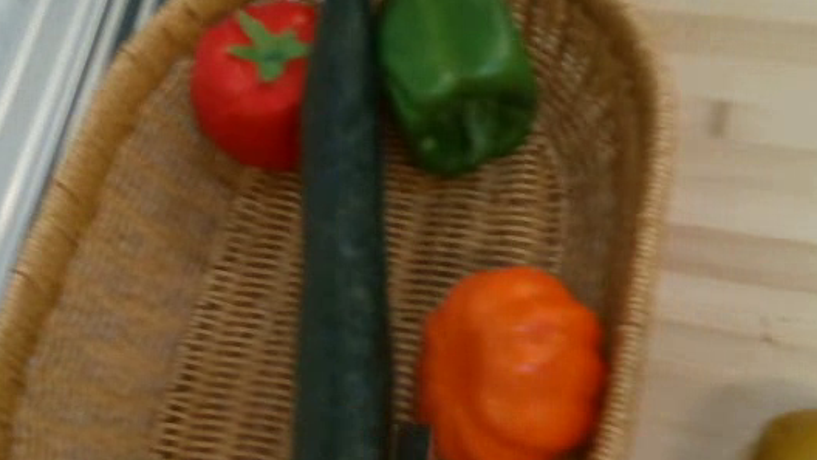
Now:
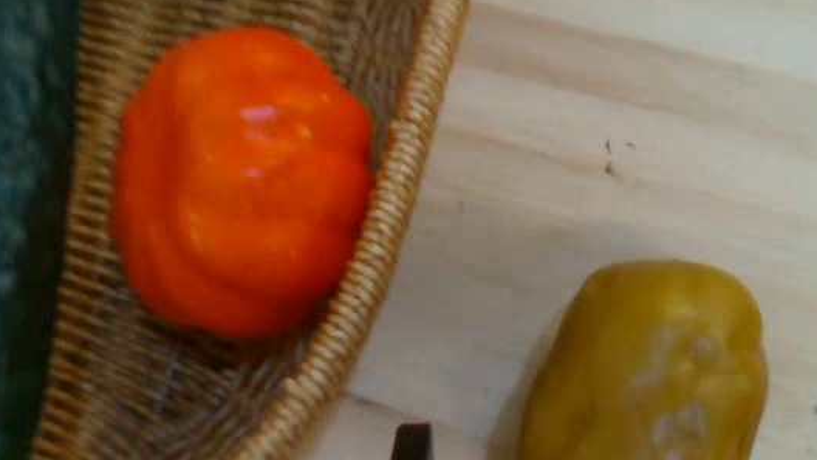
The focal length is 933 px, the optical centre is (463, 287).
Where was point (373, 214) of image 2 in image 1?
[615, 391]
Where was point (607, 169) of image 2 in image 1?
[767, 338]
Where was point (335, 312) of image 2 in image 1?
[595, 459]
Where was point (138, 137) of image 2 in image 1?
[440, 346]
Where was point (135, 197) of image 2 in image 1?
[441, 388]
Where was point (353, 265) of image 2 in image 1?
[604, 426]
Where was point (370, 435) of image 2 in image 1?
out of view
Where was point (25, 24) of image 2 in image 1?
[364, 278]
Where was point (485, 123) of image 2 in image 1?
[665, 309]
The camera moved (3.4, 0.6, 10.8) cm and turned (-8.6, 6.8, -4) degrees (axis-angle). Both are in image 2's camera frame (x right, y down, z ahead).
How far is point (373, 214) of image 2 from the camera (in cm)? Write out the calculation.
In image 1: (615, 391)
Lens distortion: small
Without the rotation = (615, 391) rotated by (8.6, -6.8, 4) degrees = (500, 256)
Shift in x = 500 - 373 = 127 px
Pixels from centre = 500 - 463 = 37 px
Depth = (focal length * move right - pixels from centre * move ahead) / shift = (933 * 3.4 - 37 * 10.8) / 127 = (3172.2 - 399.6) / 127 = 2772.6 / 127 = 21.8 cm
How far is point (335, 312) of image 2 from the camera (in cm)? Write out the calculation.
In image 1: (595, 459)
Lens distortion: small
Without the rotation = (595, 459) rotated by (8.6, -6.8, 4) degrees = (475, 321)
Shift in x = 475 - 335 = 140 px
Pixels from centre = 475 - 463 = 12 px
Depth = (focal length * move right - pixels from centre * move ahead) / shift = (933 * 3.4 - 12 * 10.8) / 140 = (3172.2 - 129.6) / 140 = 3042.6 / 140 = 21.7 cm
